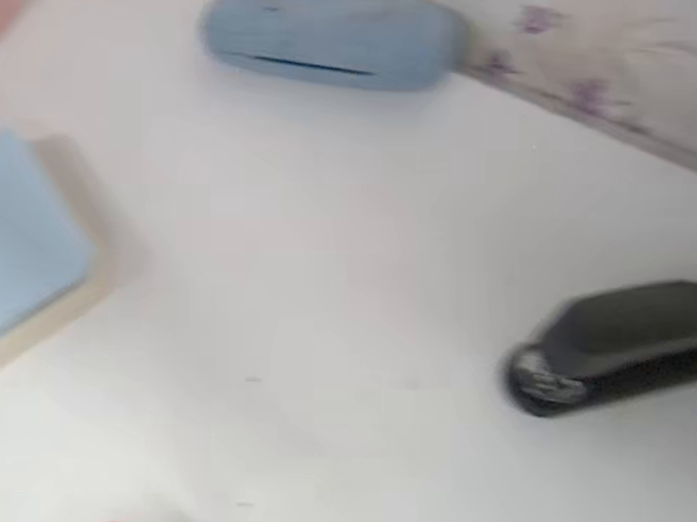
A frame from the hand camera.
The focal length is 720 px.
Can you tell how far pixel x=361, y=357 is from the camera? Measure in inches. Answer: about 16.1 inches
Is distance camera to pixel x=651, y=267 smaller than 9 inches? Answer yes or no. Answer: no
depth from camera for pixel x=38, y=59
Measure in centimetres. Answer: about 50.9 centimetres
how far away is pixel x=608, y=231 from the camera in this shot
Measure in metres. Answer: about 0.458 metres
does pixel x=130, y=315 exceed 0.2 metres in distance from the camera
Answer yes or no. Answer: yes
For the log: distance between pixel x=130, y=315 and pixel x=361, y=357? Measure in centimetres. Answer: about 13.2 centimetres
